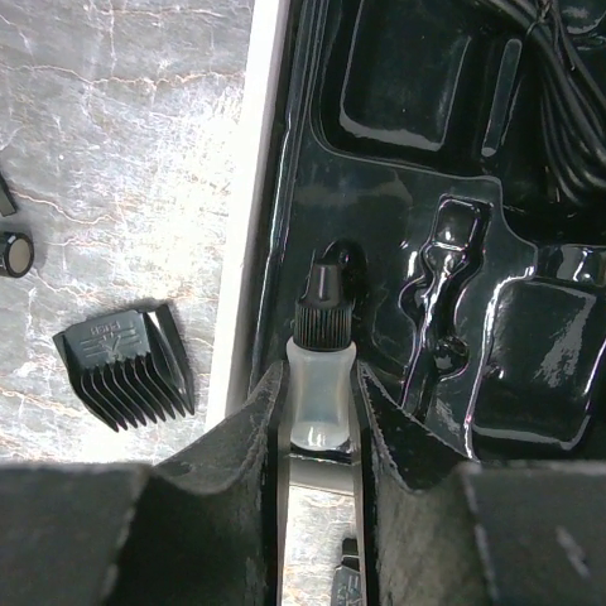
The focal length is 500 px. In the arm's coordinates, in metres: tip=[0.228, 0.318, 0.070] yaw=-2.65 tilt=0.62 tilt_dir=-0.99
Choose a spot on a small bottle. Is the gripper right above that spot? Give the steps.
Small bottle: pixel (321, 350)
Spot straight below the gripper: (322, 373)
Error right in the picture: about 0.001 m
Error up in the picture: about 0.011 m
Picture right, in the arm's axes = (cos(yaw), sin(yaw)) = (cos(-2.65), sin(-2.65)) = (-0.882, -0.472)
Picture up, in the arm's axes = (-sin(yaw), cos(yaw)) = (0.472, -0.882)
Move = error right * picture right + error up * picture up = 0.001 * (-0.882, -0.472) + 0.011 * (0.472, -0.882) = (0.004, -0.010) m
New position = tip + move = (0.228, 0.318) + (0.004, -0.010) = (0.232, 0.308) m
Distance to move = sqrt(0.004^2 + (-0.010)^2) = 0.011 m
Lined up (within 0.02 m)? 0.011 < 0.02, so yes
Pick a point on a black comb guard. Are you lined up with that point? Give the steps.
Black comb guard: pixel (124, 359)
Spot straight below the gripper: (322, 373)
Error right in the picture: about -0.085 m
Error up in the picture: about -0.015 m (measured in the arm's xy plane; from this camera angle, the point appears above the landing spot)
Picture right, in the arm's axes = (cos(yaw), sin(yaw)) = (cos(-2.65), sin(-2.65)) = (-0.882, -0.472)
Picture up, in the arm's axes = (-sin(yaw), cos(yaw)) = (0.472, -0.882)
Move = error right * picture right + error up * picture up = -0.085 * (-0.882, -0.472) + (-0.015) * (0.472, -0.882) = (0.068, 0.053) m
New position = tip + move = (0.228, 0.318) + (0.068, 0.053) = (0.296, 0.371) m
Distance to move = sqrt(0.068^2 + 0.053^2) = 0.086 m
Lined up (within 0.02 m)? 0.086 >= 0.02, so no
